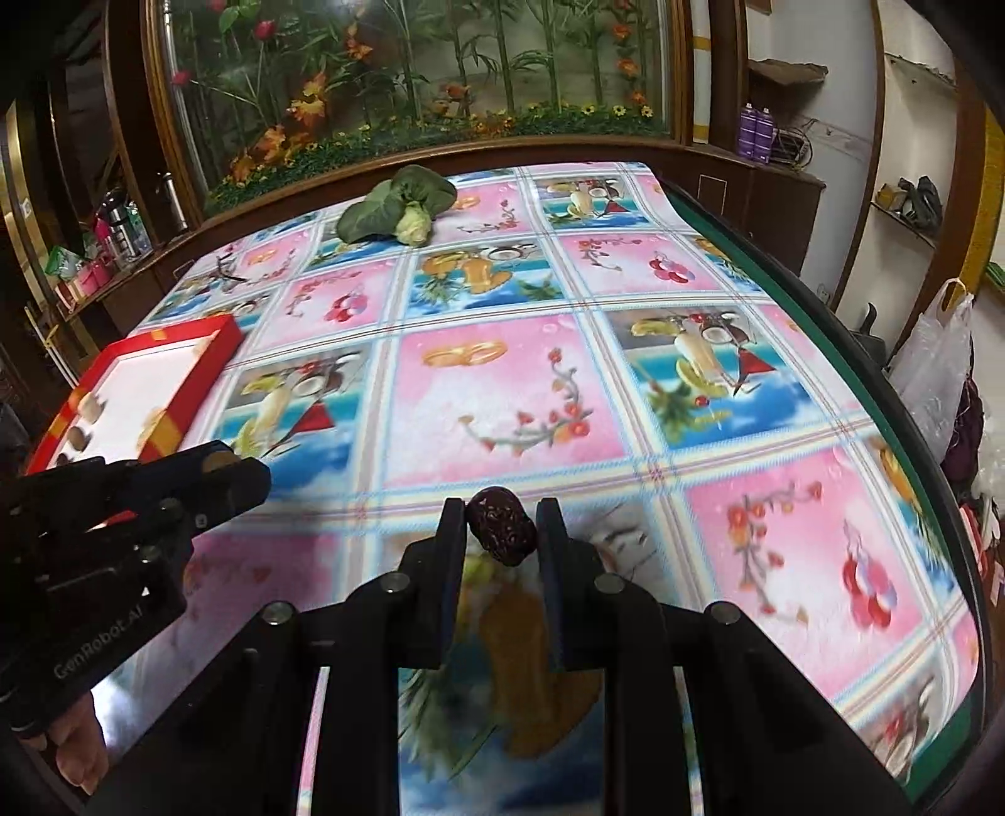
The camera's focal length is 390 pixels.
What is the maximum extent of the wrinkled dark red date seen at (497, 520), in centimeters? roughly 2.5 centimeters
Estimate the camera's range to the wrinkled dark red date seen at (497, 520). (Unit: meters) roughly 0.116 meters
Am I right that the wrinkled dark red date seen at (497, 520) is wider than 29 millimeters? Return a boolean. false
